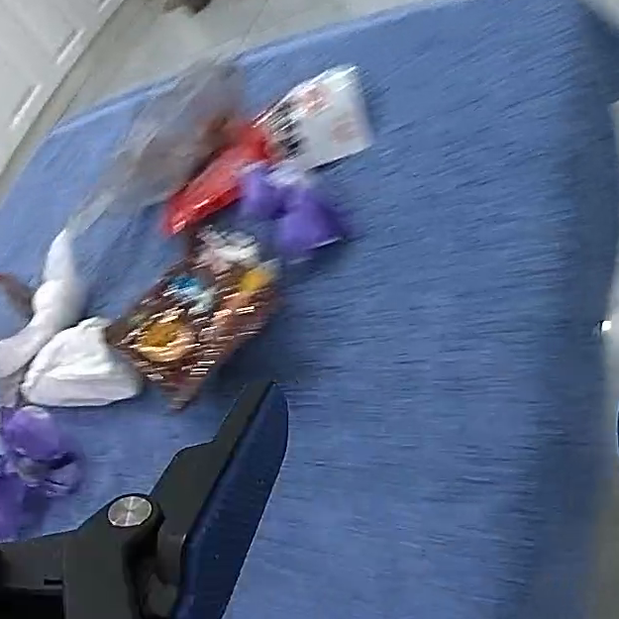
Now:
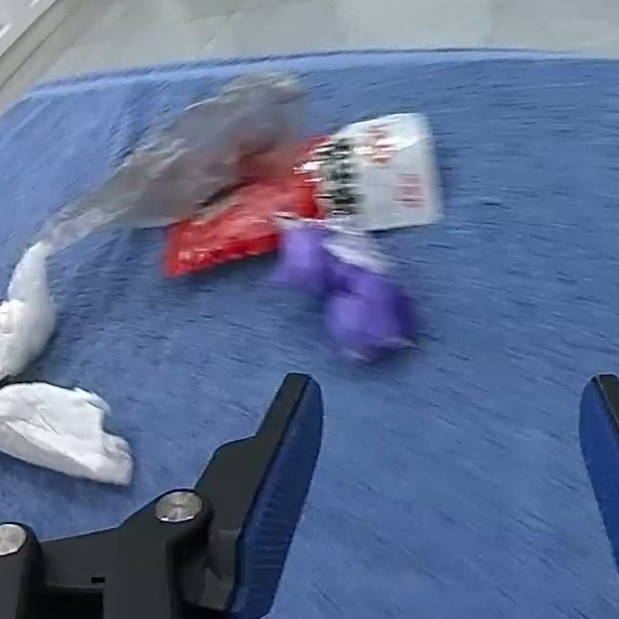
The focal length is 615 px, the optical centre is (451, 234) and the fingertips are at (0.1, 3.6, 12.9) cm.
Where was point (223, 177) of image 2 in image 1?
[199, 149]
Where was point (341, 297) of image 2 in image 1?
[284, 217]
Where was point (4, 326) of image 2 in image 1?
[43, 304]
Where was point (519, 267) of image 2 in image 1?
[432, 169]
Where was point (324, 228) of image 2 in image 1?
[272, 168]
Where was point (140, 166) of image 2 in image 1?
[128, 151]
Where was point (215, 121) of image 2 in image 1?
[177, 102]
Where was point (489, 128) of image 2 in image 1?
[412, 66]
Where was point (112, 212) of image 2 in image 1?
[116, 193]
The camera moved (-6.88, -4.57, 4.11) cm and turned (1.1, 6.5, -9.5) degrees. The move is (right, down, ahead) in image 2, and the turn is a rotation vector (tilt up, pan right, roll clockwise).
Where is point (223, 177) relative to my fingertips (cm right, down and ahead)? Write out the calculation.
Same point in image 1: (199, 149)
Lens distortion: too large to triangulate
Depth ~ 29.4 cm
Right of the camera ~ -11.5 cm
Down from the camera ~ -2.9 cm
From the fingertips = (right, down, depth) - fingertips = (-11.5, -2.9, 29.4) - (0.1, 3.6, 12.9) = (-11.6, -6.5, 16.5) cm
If I closed now, would that point be between the fingertips? no
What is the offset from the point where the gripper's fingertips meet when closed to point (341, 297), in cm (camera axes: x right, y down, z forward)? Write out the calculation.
Same point in image 1: (284, 217)
Lens distortion: small
With the camera's turn undone = (284, 217) rotated by (-1.1, -6.5, 9.5) degrees = (211, 194)
Parallax in x = 211 - 341 = -130 px
Pixels from centre = 211 - 451 = -240 px
Depth = (focal length * move right - pixels from centre * move ahead) / parallax = (615 * (-6.88) - (-240) * 4.11) / (-130) = (-4231.2 - (-986.4)) / (-130) = -3244.8 / (-130) = 25.0 cm
Right of the camera = (x - centre x) * depth / focal length = (341 - 451) * 25.0 / 615 = -4.5 cm
Down from the camera = (y - centre y) * depth / focal length = (297 - 234) * 25.0 / 615 = 2.6 cm
From the fingertips = (right, down, depth) - fingertips = (-4.5, 2.6, 25.0) - (0.1, 3.6, 12.9) = (-4.6, -1.0, 12.1) cm
If I closed now, would that point be between the fingertips? no
